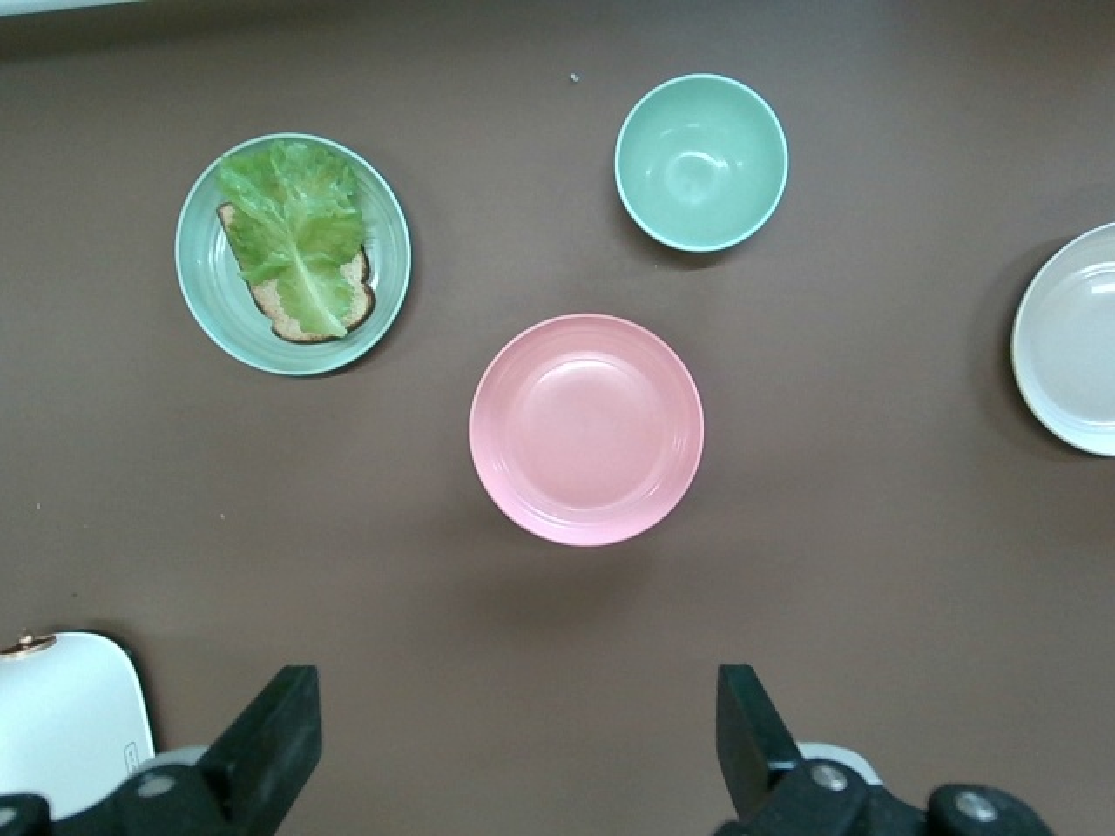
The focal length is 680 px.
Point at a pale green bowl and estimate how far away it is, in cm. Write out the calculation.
Pixel: (702, 155)
Endpoints: (639, 101), (762, 224)
Apparent span = sqrt((762 - 639)^2 + (224 - 101)^2) = 174 px
True span ≈ 13.8 cm
Distance from the camera = focal length * true span / apparent span = 680 * 13.8 / 174 = 53.9 cm
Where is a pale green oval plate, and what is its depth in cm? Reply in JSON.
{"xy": [215, 291], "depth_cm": 57.9}
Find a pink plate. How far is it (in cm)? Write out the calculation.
Pixel: (586, 425)
Endpoints: (505, 512), (667, 349)
Apparent span = sqrt((667 - 505)^2 + (512 - 349)^2) = 230 px
True span ≈ 19.5 cm
Distance from the camera = focal length * true span / apparent span = 680 * 19.5 / 230 = 57.7 cm
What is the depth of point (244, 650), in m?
0.620
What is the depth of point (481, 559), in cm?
60.8
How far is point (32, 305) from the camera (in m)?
0.597
